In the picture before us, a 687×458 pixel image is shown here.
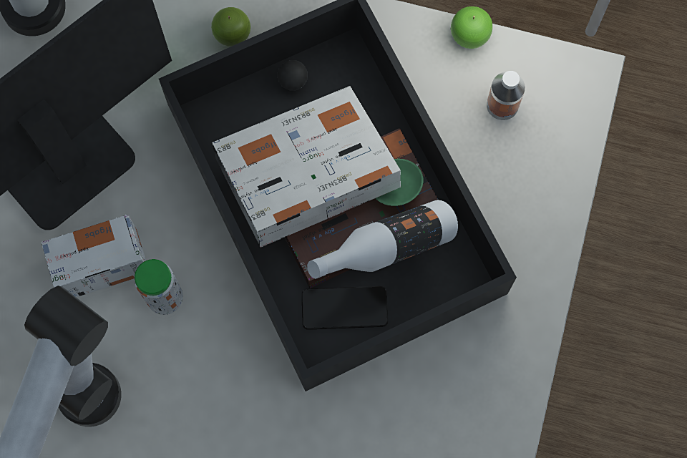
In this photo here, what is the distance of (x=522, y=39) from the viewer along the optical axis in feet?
7.71

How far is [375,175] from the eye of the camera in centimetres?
213.0

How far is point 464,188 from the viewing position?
213.7 centimetres

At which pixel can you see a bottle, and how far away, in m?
[391,240], 2.028 m

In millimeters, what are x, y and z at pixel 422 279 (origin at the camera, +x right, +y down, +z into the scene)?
(141, 90, 2211)

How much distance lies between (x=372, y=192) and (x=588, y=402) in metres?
1.05

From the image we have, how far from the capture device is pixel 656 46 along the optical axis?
125.55 inches

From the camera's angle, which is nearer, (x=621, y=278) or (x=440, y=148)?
(x=440, y=148)

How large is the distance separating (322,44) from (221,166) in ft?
1.10

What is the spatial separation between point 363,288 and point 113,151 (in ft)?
1.73

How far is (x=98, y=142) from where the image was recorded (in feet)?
7.48

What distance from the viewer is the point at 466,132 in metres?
2.29

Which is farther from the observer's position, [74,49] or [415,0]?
[415,0]

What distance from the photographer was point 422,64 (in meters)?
2.33

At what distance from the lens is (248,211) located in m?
2.11

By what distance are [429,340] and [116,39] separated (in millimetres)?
746

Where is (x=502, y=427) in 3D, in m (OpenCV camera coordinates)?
(0.274, 0.344, 2.138)

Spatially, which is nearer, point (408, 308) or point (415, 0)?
point (408, 308)
